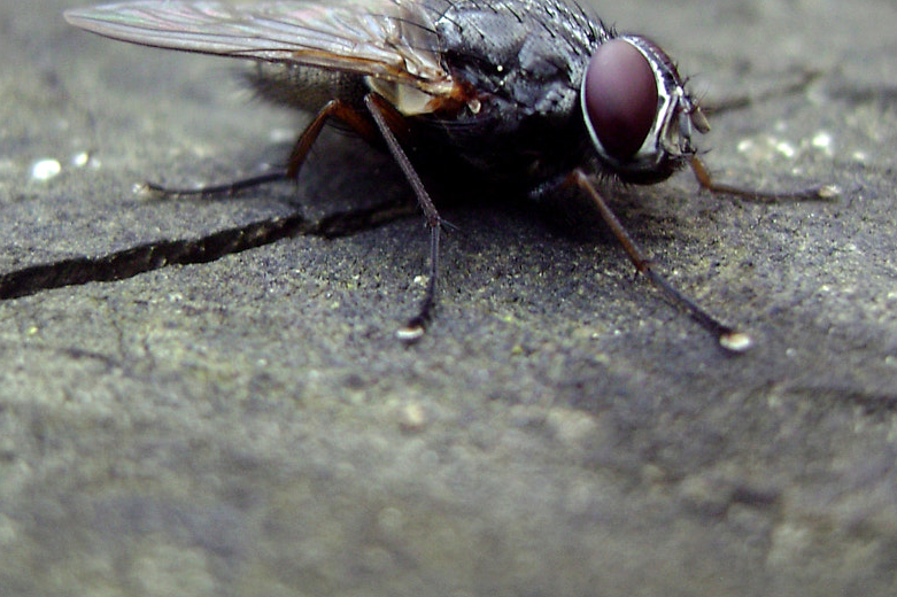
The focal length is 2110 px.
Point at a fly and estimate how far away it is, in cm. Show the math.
Pixel: (453, 90)
Edges: (67, 13), (827, 200)
Span in the image = sqrt((827 - 67)**2 + (200 - 13)**2) = 783 px
Real span ~ 1.0 cm
Depth = focal length * real span / span in the image = 2110 * 1.0 / 783 = 2.7 cm
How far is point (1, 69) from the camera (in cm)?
3.1
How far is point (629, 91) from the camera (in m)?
0.027
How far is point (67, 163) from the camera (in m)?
0.029
